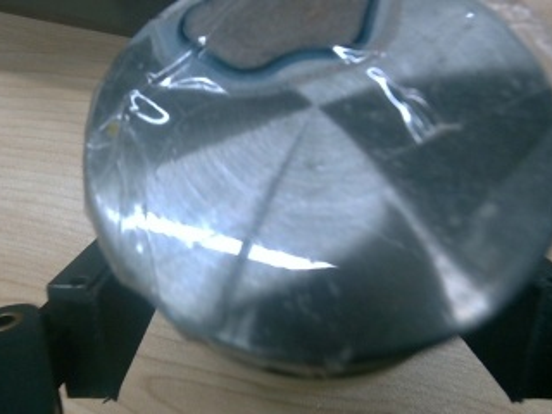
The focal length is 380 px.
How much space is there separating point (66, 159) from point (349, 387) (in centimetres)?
14.4

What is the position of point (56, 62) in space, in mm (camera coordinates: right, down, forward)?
(-110, -72, 183)

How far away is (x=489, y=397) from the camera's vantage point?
117mm

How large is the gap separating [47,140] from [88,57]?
50 mm

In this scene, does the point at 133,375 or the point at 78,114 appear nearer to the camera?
the point at 133,375

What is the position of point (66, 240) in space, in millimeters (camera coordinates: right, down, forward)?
(-82, 13, 144)

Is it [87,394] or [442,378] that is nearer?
[87,394]

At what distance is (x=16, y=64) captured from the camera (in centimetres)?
18.4

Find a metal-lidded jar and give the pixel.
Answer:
(330, 199)

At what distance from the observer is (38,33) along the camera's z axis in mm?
192

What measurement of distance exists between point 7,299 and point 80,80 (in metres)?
0.10

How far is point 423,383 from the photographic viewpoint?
119 millimetres

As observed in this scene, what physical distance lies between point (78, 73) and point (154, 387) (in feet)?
0.49

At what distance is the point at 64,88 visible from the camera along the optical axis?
17.6 centimetres

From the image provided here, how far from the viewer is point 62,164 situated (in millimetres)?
159

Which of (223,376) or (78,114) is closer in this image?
(223,376)

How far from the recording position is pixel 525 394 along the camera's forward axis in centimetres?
7.0

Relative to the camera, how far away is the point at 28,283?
138 mm
